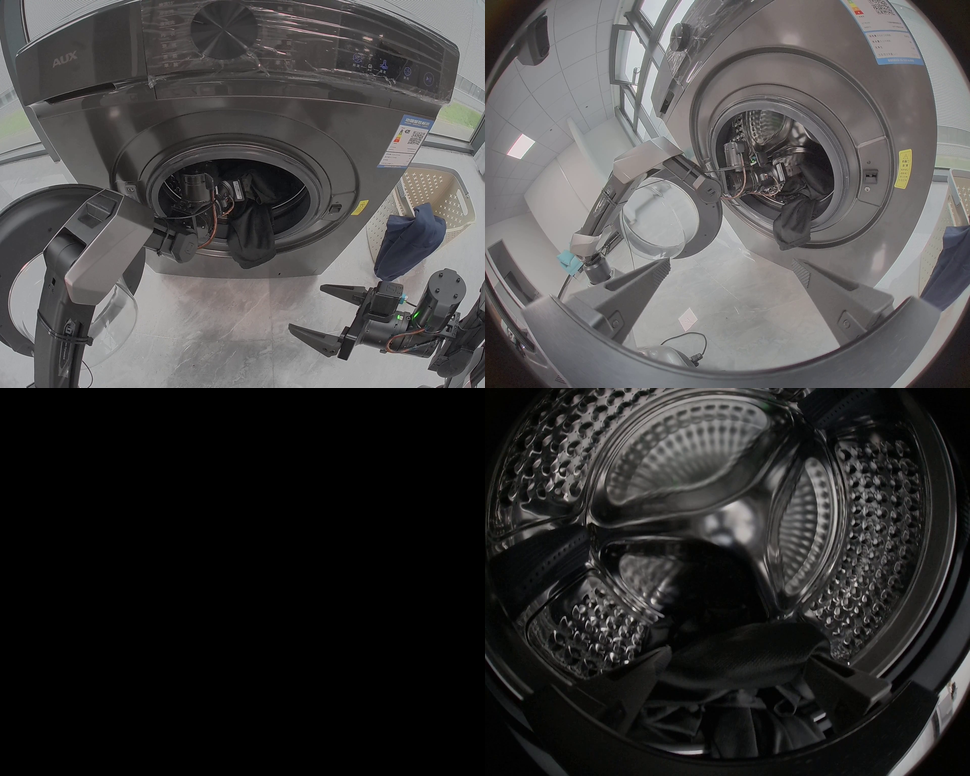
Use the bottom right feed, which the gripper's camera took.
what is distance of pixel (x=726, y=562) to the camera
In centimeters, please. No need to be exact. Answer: 21
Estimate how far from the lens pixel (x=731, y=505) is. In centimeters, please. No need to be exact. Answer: 16
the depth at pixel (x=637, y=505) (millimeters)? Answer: 154
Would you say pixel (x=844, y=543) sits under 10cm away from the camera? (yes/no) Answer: No.
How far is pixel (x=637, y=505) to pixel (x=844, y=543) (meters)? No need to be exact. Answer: 0.40
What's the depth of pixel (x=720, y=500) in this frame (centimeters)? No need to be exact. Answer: 16
